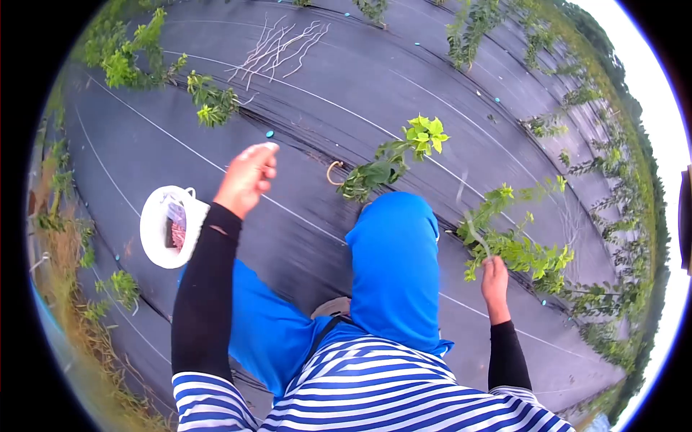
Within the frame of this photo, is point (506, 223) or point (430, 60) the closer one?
point (506, 223)

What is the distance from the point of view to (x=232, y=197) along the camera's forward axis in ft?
0.89

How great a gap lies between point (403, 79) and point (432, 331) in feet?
3.48

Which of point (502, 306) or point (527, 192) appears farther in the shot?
point (527, 192)

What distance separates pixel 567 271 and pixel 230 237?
1.44 m

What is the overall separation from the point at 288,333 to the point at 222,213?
249mm

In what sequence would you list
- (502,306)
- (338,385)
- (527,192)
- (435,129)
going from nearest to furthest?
(338,385)
(435,129)
(502,306)
(527,192)

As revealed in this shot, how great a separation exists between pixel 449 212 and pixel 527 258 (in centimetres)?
36.6

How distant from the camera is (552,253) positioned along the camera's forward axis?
366 millimetres

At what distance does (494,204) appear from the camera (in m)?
0.53

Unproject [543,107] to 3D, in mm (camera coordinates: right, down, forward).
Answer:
(1243, -770, 965)

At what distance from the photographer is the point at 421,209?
1.081 ft

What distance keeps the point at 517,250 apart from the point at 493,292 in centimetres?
21.3

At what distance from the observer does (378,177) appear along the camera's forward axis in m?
0.49

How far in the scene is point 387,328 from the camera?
354 mm

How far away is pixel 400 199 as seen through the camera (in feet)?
1.08

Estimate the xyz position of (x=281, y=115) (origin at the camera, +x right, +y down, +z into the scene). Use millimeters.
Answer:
(-303, -400, 741)

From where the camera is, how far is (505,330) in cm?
34.1

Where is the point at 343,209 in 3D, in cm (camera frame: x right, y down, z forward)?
(-5.7, -3.7, 75.6)

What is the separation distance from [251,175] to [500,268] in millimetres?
522

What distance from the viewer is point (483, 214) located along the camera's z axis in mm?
628

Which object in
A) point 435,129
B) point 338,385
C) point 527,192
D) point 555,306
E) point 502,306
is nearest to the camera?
point 338,385
